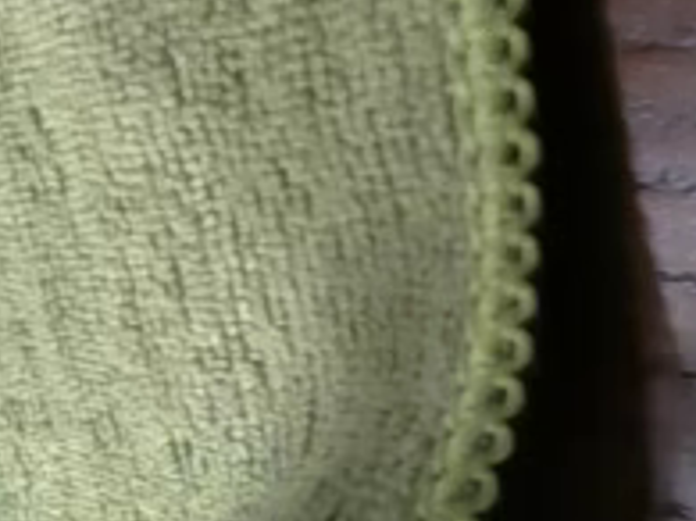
How far from the camera would you say the point at x=208, y=454 is? (in cm) Digits only.
Answer:
10.2
i need the depth for the point at x=469, y=283
(in cm) Digits only.
Answer:
7.5
The point at x=41, y=280 is further than the point at x=248, y=315 by how much? (in cm) Digits only.
Answer:
2.2
Kindly provide the distance between the point at x=248, y=315 and the point at x=276, y=137. (in cm) Digits only.
Answer:
1.6
Not the pixel distance, the real one: how far is the point at x=469, y=283 from the point at x=276, y=330? (in cm) Digits only.
Answer:
2.0
Is distance camera to the point at x=108, y=230 smaller than 20 cm? Yes or no?
Answer:
Yes
